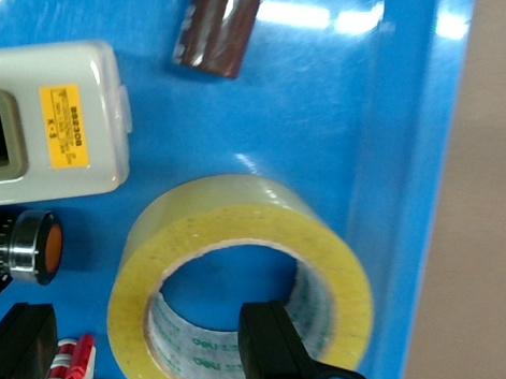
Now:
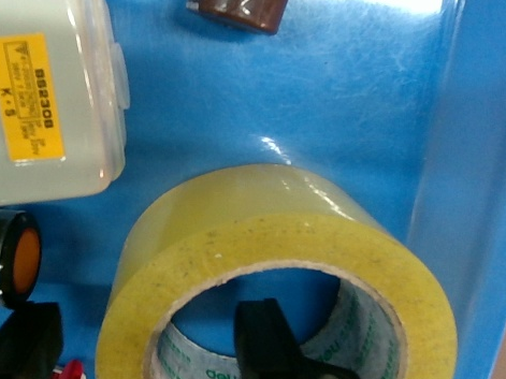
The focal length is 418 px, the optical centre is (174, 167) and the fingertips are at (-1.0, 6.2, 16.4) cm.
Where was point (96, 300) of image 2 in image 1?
[105, 282]
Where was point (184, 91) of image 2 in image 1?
[172, 120]
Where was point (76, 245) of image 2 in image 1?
[91, 238]
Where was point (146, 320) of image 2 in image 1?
[144, 285]
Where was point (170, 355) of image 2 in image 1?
[163, 324]
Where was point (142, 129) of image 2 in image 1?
[141, 147]
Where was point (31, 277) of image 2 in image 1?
[56, 262]
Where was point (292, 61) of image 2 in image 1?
[252, 97]
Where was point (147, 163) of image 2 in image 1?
[146, 174]
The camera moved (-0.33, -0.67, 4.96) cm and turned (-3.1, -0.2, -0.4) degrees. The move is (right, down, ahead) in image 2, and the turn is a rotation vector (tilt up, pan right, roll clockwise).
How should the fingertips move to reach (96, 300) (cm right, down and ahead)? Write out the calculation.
Same point in image 1: (105, 282)
Lens distortion: small
With the camera's turn undone = (105, 282) rotated by (3.1, 0.2, 0.4) degrees = (107, 257)
Parallax in y = 257 - 300 = -43 px
Pixels from centre = 257 - 167 = 90 px
Depth = (focal length * move down - pixels from centre * move ahead) / parallax = (418 * (-0.67) - 90 * 4.96) / (-43) = (-280.06 - 446.4) / (-43) = -726.46 / (-43) = 16.9 cm
Right of the camera = (x - centre x) * depth / focal length = (96 - 174) * 16.9 / 418 = -3.2 cm
Down from the camera = (y - centre y) * depth / focal length = (300 - 167) * 16.9 / 418 = 5.4 cm
From the fingertips = (right, down, depth) - fingertips = (-3.2, 5.4, 16.9) - (-1.0, 6.2, 16.4) = (-2.2, -0.8, 0.5) cm
Between the fingers? maybe
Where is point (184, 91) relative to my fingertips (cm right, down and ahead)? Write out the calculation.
Same point in image 1: (172, 120)
Lens distortion: small, but the point shifts too little to triangulate reliably
Estimated depth ~ 15.2 cm
Right of the camera = (x - centre x) * depth / focal length = (184 - 174) * 15.2 / 418 = 0.4 cm
Down from the camera = (y - centre y) * depth / focal length = (91 - 167) * 15.2 / 418 = -2.8 cm
From the fingertips = (right, down, depth) - fingertips = (0.4, -2.8, 15.2) - (-1.0, 6.2, 16.4) = (1.4, -9.0, -1.2) cm
Between the fingers? no
